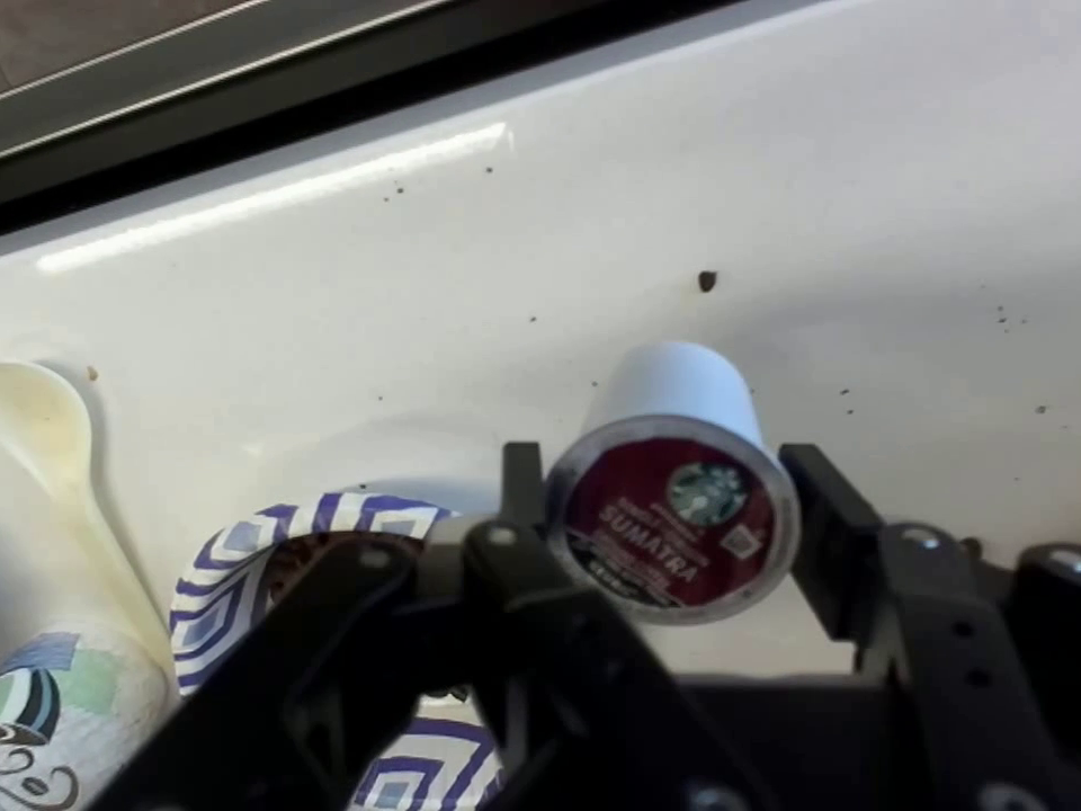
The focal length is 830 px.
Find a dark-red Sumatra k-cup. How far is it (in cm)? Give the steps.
Position in the image: (672, 508)
Endpoints: (586, 425), (792, 562)
Span in the image = sqrt((792 - 586)^2 + (562 - 425)^2) = 247 px
Real span ≈ 4.4 cm
Distance = focal length * real span / span in the image = 830 * 4.4 / 247 = 14.8 cm
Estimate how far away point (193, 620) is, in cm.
26.7
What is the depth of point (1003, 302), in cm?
22.3
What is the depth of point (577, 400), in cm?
25.4
